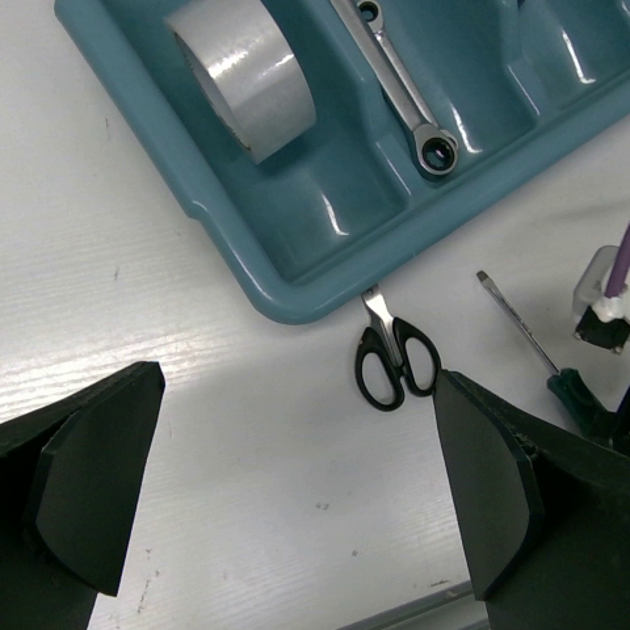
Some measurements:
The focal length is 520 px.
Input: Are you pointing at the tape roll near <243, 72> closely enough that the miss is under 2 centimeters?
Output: No.
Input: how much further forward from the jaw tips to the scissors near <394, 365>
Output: 13.0 centimeters.
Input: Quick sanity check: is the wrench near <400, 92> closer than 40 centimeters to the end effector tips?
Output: Yes.
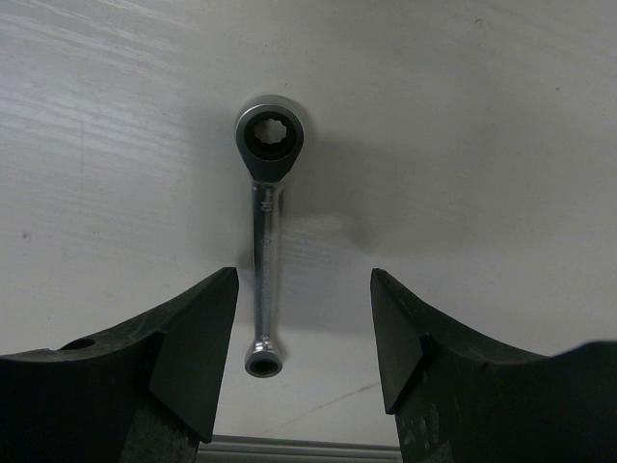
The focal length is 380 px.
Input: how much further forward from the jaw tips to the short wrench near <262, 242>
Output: 0.7 centimeters.
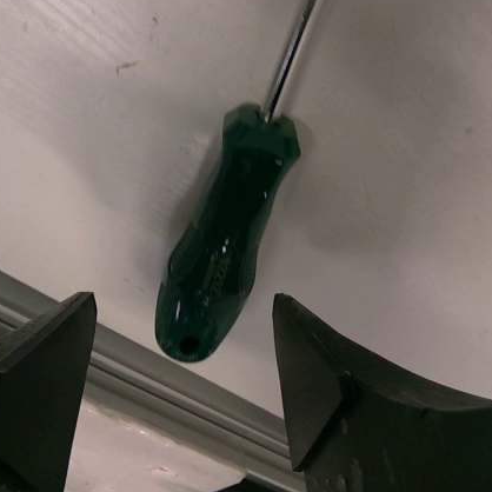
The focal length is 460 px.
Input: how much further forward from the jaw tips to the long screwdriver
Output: 1.0 centimeters.
